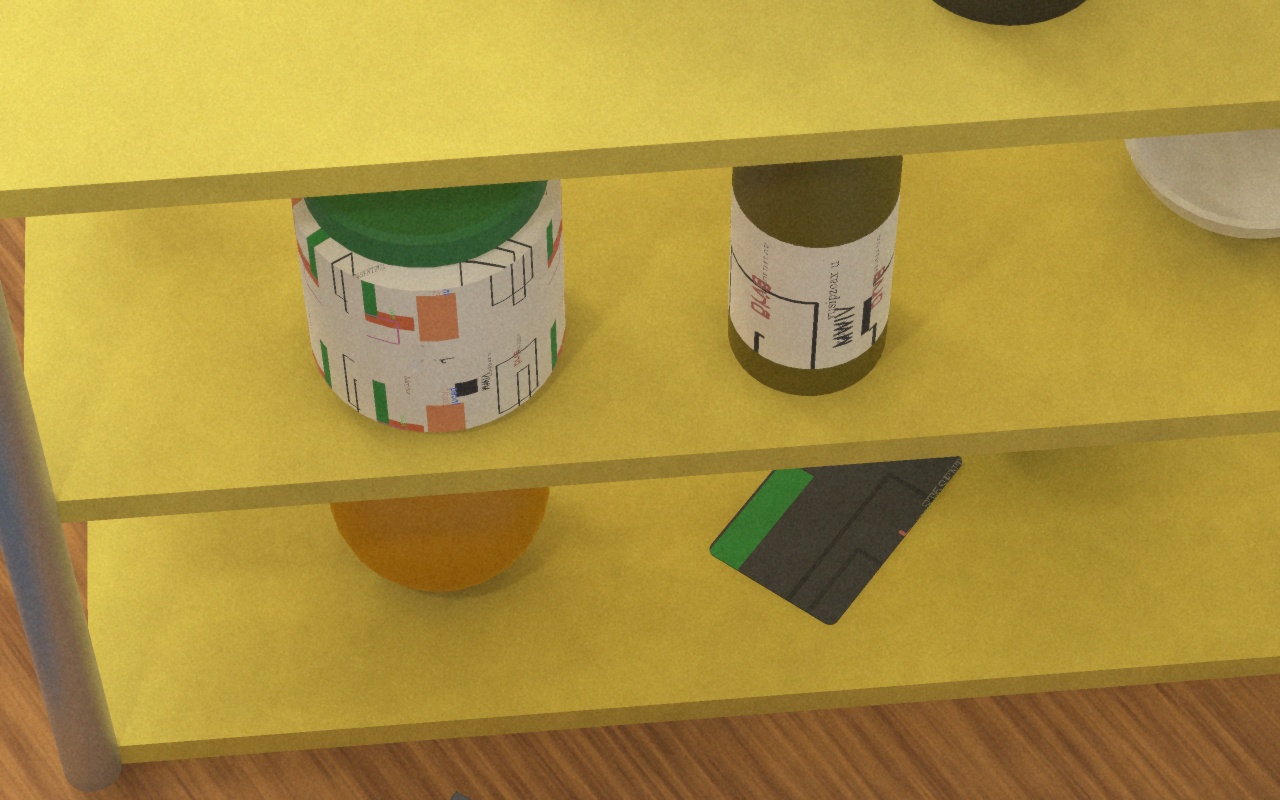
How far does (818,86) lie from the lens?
1.01m

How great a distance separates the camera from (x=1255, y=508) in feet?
4.26

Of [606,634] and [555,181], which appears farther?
[606,634]

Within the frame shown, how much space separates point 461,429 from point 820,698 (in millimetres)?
204

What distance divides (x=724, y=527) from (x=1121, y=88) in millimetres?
334

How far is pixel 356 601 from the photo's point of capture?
50.31 inches

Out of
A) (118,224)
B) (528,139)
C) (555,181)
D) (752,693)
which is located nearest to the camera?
(528,139)

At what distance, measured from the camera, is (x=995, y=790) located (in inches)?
49.19

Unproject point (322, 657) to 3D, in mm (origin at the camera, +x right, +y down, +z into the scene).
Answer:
(-111, 90, 1265)

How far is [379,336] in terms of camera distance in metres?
1.08

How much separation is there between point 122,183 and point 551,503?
0.34 metres

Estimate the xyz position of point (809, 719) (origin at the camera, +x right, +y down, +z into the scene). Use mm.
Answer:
(59, 111, 1265)

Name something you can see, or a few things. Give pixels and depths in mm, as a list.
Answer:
- card (829, 528): 1293 mm

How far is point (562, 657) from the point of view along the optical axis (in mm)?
1265

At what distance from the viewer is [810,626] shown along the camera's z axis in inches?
50.06

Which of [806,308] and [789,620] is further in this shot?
[789,620]

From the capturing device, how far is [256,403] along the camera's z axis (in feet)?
3.73

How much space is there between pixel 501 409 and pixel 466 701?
0.549ft
